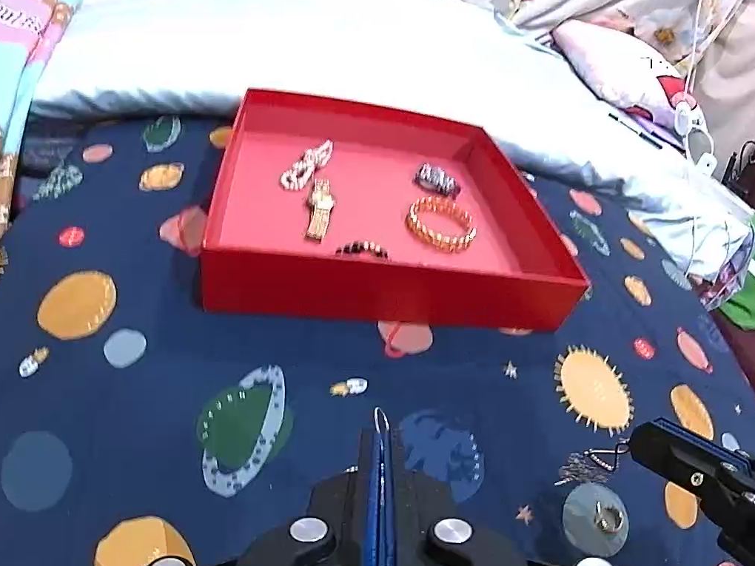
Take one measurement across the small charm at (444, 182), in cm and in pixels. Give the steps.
Actual size ≈ 4.3 cm
Edge pixels: (416, 172), (461, 189)
Apparent size = √((461 − 416)² + (189 − 172)²) = 48 px
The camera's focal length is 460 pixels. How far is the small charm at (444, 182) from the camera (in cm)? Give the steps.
Distance = focal length × actual size / apparent size = 460 × 4.3 / 48 = 41.2 cm
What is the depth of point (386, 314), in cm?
27.4
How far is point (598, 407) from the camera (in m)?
0.280
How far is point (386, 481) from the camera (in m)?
0.100
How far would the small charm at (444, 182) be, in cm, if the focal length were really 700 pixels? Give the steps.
Distance = focal length × actual size / apparent size = 700 × 4.3 / 48 = 62.7 cm
